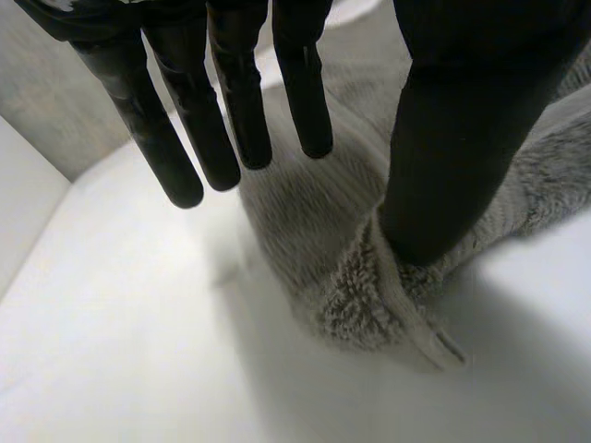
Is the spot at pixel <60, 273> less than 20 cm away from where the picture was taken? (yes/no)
no
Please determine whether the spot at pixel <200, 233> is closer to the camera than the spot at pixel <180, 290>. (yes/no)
no
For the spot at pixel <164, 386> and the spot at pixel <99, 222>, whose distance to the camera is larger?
the spot at pixel <99, 222>
